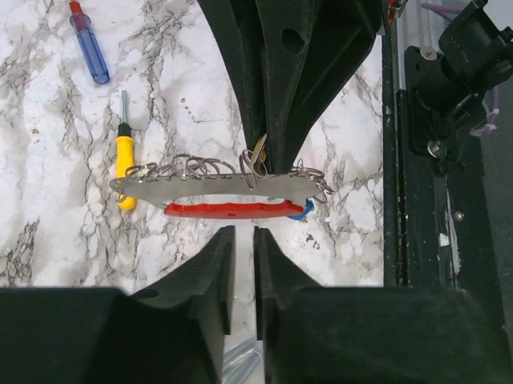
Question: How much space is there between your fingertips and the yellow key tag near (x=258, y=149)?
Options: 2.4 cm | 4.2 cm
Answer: 4.2 cm

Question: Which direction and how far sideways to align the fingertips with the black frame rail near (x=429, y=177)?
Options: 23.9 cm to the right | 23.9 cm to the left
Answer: 23.9 cm to the right

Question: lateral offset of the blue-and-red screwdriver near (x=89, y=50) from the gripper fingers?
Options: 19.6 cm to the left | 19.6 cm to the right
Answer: 19.6 cm to the left

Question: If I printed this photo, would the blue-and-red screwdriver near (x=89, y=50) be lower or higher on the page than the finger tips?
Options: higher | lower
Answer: higher

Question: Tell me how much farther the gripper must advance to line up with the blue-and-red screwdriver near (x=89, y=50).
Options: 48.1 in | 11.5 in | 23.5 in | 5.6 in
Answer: 11.5 in

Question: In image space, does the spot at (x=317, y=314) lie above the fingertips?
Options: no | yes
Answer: no

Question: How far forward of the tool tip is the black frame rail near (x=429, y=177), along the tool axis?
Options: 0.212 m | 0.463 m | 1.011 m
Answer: 0.212 m

